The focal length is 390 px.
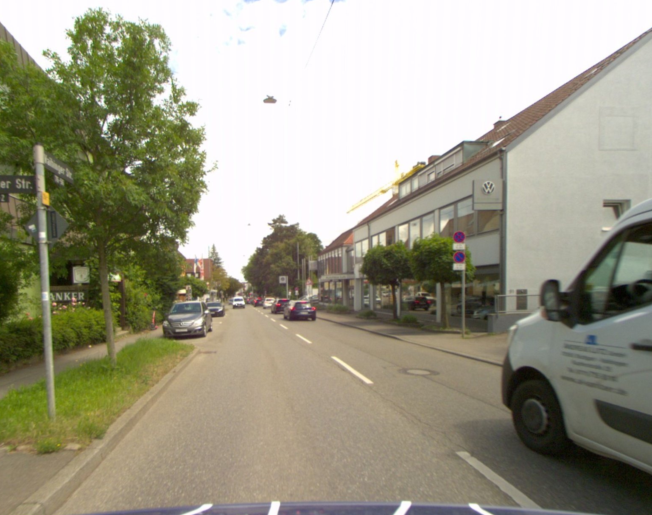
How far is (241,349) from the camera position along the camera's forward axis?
12.2 m

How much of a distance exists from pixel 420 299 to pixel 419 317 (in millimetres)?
13968

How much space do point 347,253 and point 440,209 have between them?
1876cm

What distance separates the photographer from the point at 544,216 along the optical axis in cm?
1704

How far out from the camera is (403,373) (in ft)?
27.3

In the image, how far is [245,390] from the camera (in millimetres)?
6608

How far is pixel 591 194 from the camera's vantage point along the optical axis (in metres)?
17.6

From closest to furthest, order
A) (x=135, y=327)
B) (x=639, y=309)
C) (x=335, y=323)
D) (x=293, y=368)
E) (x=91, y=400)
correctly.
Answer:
(x=639, y=309) < (x=91, y=400) < (x=293, y=368) < (x=135, y=327) < (x=335, y=323)

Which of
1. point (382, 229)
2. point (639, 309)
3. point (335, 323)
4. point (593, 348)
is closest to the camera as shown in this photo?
point (639, 309)

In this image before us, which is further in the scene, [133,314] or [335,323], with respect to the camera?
[335,323]

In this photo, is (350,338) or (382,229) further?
(382,229)

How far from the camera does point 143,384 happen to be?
6.57 meters

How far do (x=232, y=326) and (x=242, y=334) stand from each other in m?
5.61

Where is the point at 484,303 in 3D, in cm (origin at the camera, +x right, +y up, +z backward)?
(857, -270, -2249)

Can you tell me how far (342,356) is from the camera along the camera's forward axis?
1011 cm

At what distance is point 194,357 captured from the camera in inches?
389

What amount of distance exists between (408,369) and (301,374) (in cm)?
248

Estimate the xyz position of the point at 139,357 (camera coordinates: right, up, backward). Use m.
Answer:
(-4.75, -2.52, -9.03)

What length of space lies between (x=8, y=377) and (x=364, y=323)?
52.8 ft

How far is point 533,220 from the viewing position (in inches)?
667

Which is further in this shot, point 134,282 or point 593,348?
point 134,282

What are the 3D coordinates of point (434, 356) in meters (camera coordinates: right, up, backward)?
(2.94, -2.77, -10.95)

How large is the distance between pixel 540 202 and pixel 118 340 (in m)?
18.1
